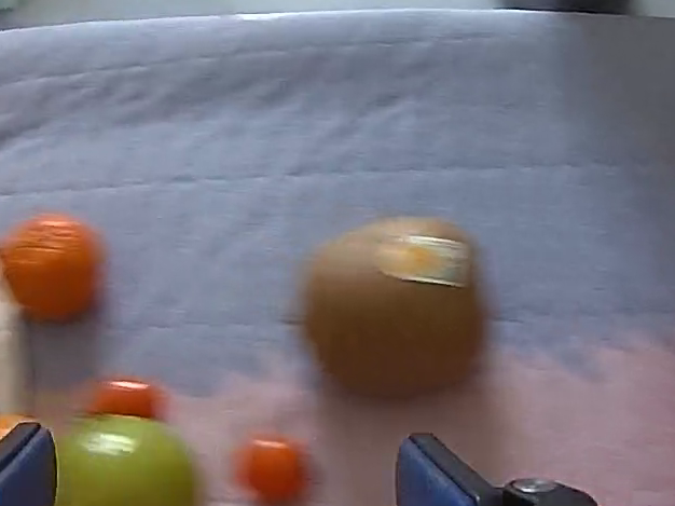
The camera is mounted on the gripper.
- What's the depth to the brown kiwi at (390,306)?
A) 4.8 inches B) 9.5 inches C) 2.4 inches D) 19.1 inches
- B)
- how wide the brown kiwi at (390,306) is?
A) 11.6 inches B) 6.7 inches C) 3.9 inches D) 2.3 inches
- D)
